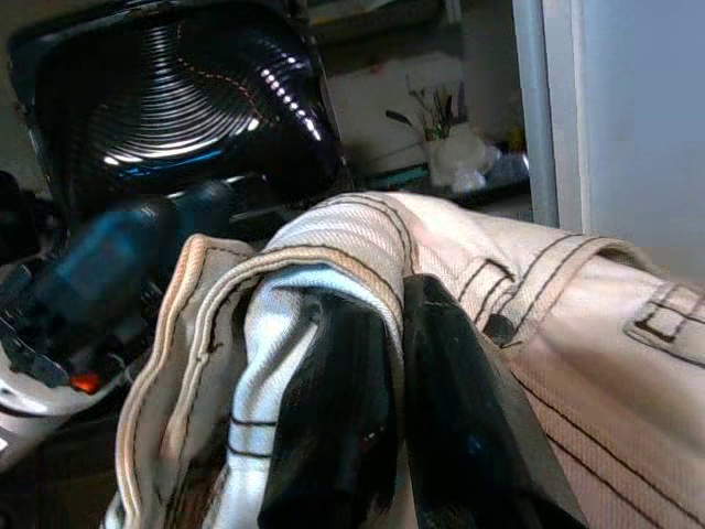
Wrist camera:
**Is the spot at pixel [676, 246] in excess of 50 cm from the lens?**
No

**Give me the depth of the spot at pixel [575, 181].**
33.0 cm

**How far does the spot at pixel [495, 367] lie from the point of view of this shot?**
6.7 cm

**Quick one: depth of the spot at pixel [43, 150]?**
68.8 cm

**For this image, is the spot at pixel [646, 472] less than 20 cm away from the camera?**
Yes

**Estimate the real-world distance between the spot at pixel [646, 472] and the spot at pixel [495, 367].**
4.4 cm

